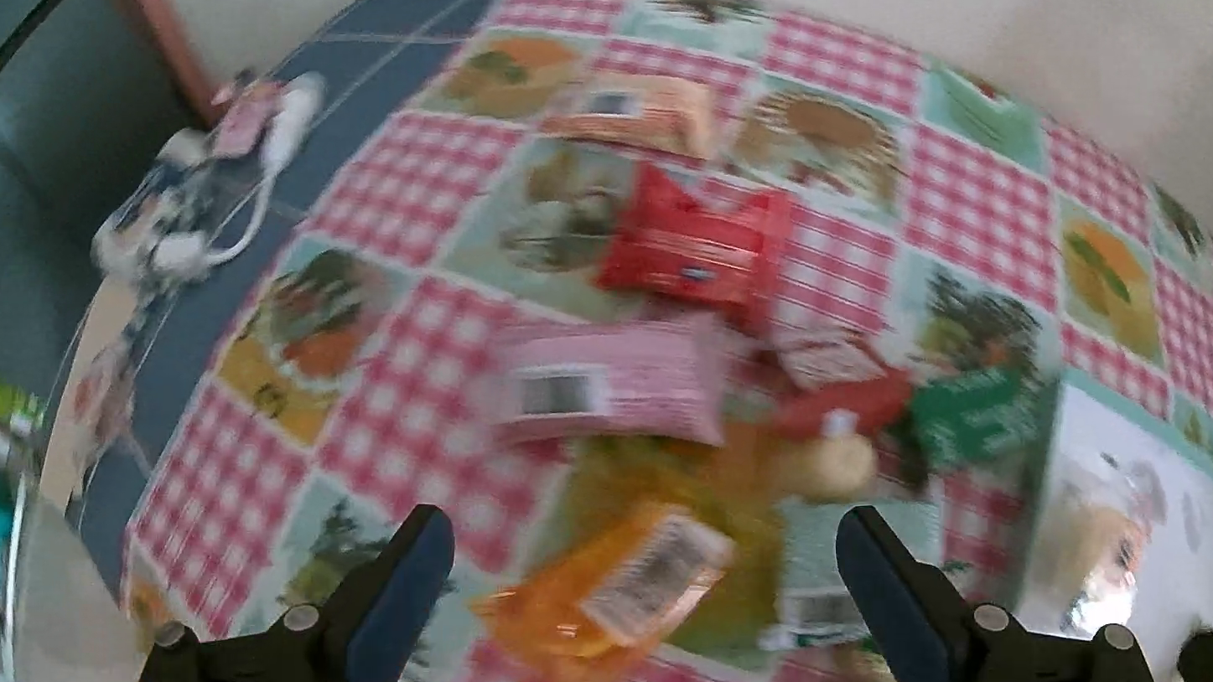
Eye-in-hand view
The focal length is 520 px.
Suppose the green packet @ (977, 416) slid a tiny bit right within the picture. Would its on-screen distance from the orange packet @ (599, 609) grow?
yes
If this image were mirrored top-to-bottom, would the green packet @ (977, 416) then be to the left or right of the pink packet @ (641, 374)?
right
